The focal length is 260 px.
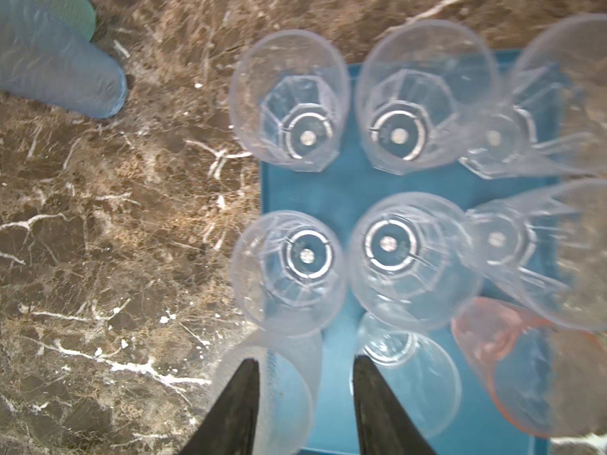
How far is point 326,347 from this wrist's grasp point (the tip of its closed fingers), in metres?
0.187

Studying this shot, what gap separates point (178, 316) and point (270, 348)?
178 millimetres

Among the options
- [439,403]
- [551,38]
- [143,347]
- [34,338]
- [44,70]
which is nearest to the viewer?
[551,38]

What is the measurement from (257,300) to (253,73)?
0.158 m

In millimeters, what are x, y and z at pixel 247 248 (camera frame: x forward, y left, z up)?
(193, 42, -15)

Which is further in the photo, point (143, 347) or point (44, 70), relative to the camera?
point (143, 347)

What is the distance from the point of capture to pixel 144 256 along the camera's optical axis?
0.995ft

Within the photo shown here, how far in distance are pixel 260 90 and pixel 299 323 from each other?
171 millimetres

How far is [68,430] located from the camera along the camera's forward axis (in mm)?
335

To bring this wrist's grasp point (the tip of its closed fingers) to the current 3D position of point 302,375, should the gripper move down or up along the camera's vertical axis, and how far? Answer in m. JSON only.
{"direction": "down", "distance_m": 0.041}

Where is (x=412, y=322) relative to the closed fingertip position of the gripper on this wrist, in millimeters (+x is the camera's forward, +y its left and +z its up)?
(74, -71, -9)

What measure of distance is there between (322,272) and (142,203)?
22.2 cm

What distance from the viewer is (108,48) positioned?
11.70 inches

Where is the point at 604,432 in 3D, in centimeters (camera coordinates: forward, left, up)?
(23.7, -28.3, -18.0)

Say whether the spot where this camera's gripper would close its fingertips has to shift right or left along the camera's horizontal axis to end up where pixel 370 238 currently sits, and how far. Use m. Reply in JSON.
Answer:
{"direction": "right", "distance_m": 0.065}

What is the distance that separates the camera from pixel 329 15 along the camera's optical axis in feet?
0.843

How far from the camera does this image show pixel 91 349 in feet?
1.057

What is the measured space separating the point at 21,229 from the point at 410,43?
0.474 meters

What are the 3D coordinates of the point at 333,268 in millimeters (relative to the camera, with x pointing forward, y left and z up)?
(259, -31, -39)

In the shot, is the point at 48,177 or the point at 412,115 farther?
the point at 48,177

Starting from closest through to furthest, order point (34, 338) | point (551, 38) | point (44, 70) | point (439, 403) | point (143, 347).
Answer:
1. point (551, 38)
2. point (439, 403)
3. point (44, 70)
4. point (143, 347)
5. point (34, 338)

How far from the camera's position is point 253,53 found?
0.177m

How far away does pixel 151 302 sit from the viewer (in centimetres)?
30.5

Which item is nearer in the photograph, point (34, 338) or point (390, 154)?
point (390, 154)

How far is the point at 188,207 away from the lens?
291 millimetres

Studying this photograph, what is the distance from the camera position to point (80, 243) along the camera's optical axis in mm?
316

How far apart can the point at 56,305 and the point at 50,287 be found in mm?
22
